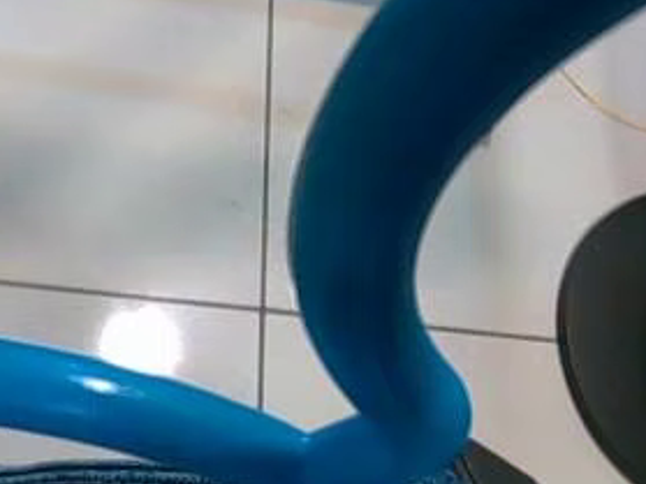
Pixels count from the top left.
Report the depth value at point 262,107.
Somewhere near 31.8in.
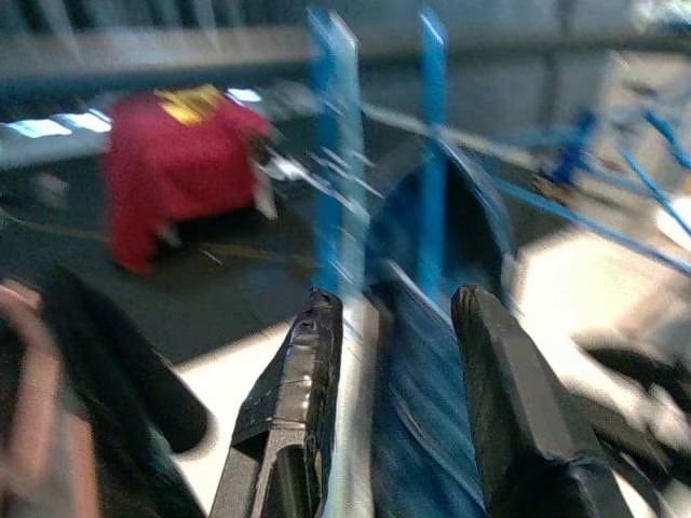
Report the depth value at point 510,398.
Somewhere near 2.7in.
